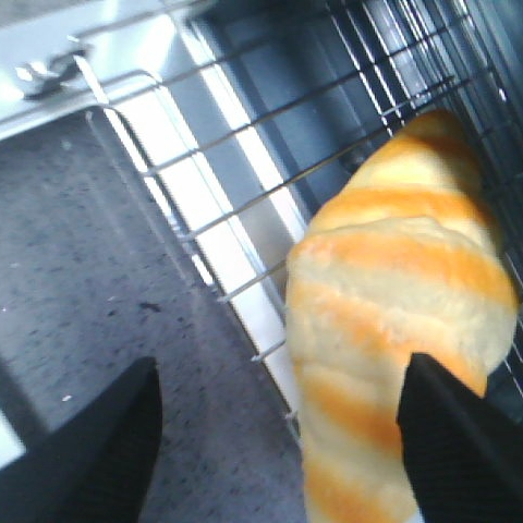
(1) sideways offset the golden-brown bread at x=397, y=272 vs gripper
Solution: right by 3.1 cm
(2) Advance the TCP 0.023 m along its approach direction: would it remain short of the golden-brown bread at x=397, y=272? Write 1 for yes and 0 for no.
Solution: 1
